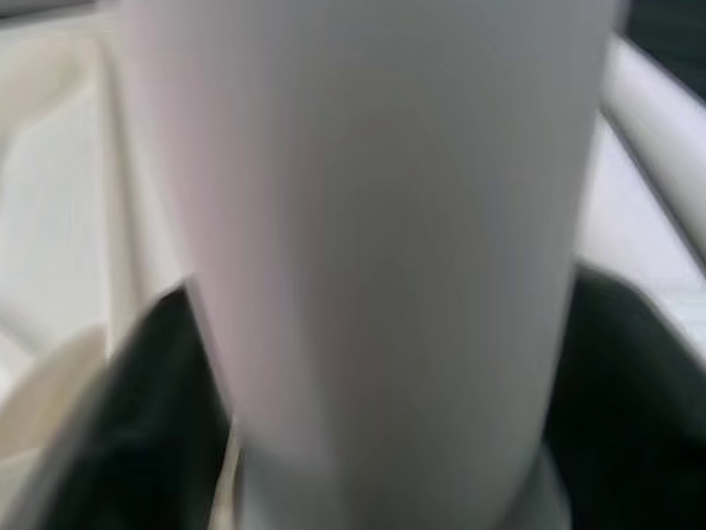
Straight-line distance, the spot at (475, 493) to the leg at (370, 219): 0.030 m.
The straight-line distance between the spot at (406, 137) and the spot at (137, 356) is 0.038 m.
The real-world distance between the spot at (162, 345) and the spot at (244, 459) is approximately 0.016 m.
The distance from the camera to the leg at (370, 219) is 0.053 m.
